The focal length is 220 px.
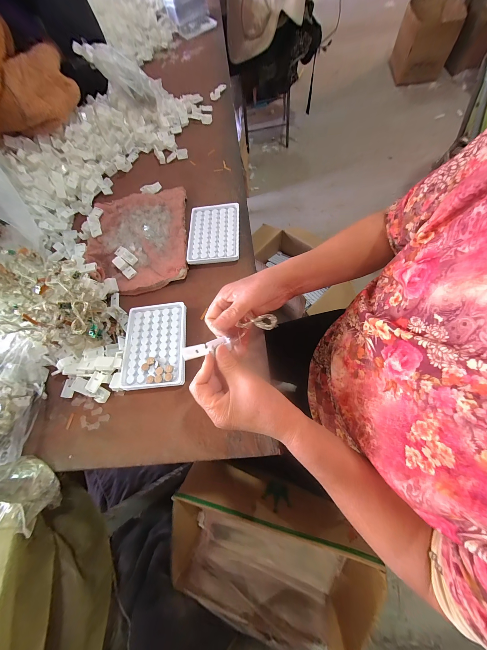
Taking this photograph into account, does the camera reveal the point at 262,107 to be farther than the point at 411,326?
Yes

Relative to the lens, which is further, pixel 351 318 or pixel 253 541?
pixel 253 541

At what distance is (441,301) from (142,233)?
465 mm

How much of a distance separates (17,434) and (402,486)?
0.497 m

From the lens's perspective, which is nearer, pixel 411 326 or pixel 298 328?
pixel 411 326

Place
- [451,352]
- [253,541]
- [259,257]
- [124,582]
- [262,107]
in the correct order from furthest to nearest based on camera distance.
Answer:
[262,107] → [259,257] → [253,541] → [124,582] → [451,352]

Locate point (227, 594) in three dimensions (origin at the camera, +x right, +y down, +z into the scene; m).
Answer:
(-0.040, 0.667, 0.538)

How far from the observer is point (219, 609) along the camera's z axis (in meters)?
0.515

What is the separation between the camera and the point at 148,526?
583 millimetres

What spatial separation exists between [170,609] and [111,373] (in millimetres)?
604

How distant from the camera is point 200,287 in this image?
0.381 m

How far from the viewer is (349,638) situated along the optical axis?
0.443 m

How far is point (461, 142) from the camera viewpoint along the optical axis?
2.792ft

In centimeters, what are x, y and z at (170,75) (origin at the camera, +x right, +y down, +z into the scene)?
(-26.0, -89.0, 77.6)

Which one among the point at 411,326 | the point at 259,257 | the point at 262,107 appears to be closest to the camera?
the point at 411,326

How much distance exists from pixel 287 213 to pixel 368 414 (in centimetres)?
143.8

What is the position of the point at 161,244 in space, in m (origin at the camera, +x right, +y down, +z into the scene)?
(-0.158, -0.155, 0.420)

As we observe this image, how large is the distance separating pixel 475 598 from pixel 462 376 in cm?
15.8

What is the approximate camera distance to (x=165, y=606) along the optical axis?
504mm

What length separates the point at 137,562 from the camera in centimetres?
54.2

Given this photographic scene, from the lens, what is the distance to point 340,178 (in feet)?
4.943

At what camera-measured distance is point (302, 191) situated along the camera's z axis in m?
1.447

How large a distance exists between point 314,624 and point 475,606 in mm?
617
